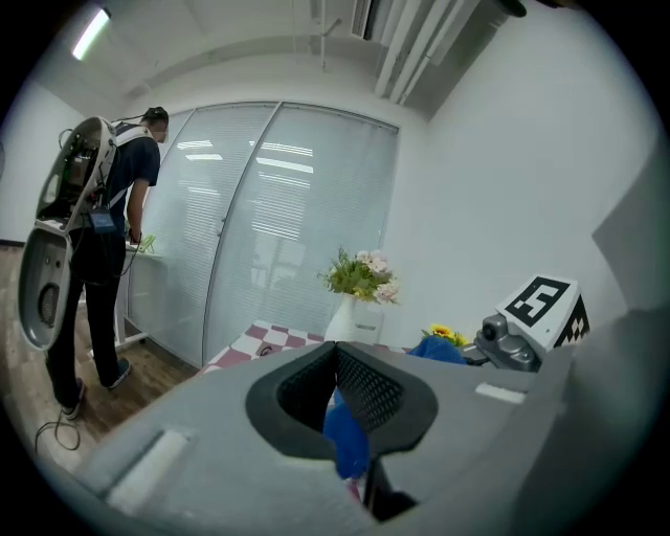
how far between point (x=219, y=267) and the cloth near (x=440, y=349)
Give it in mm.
My estimate is 1208 millimeters.
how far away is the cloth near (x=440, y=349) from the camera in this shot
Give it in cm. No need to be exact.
9 centimeters.
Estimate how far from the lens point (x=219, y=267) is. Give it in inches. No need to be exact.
About 37 inches from the camera.
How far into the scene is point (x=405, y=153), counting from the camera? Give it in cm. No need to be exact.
Around 103 centimeters.
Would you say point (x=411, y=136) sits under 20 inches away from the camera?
nope
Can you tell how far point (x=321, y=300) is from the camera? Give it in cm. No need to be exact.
It's about 99 centimeters away.
